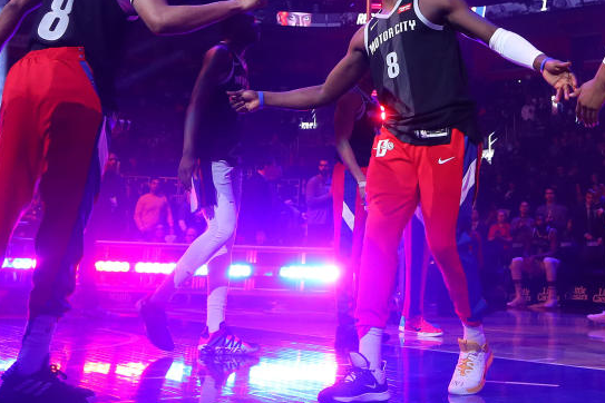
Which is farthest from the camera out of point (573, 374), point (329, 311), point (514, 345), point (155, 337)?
point (329, 311)

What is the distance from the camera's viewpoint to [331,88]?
3266 millimetres

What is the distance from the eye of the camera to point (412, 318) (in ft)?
20.6

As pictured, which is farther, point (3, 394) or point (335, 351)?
point (335, 351)

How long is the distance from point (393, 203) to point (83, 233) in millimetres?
1330

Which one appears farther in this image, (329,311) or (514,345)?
(329,311)

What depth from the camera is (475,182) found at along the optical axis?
10.6ft

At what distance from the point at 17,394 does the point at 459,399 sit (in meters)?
1.77

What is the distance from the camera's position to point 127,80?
26.7 meters

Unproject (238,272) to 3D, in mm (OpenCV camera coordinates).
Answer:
(-898, 1018, 9805)

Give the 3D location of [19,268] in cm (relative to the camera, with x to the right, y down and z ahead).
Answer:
(-339, 79, 849)

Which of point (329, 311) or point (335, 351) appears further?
point (329, 311)

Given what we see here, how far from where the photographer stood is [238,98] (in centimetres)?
333

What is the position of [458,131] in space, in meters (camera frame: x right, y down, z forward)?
(0.71, -0.32, 2.89)

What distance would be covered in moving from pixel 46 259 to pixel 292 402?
115 centimetres

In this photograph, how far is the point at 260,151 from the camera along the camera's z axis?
26038 mm

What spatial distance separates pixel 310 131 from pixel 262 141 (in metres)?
2.11

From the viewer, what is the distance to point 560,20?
2235 cm

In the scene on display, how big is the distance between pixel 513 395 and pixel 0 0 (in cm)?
2466

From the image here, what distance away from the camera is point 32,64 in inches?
110

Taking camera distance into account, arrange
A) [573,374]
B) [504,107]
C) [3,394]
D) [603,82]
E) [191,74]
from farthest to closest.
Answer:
1. [191,74]
2. [504,107]
3. [573,374]
4. [3,394]
5. [603,82]

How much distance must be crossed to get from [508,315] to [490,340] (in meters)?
3.42

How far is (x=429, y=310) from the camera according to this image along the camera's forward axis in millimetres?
8843
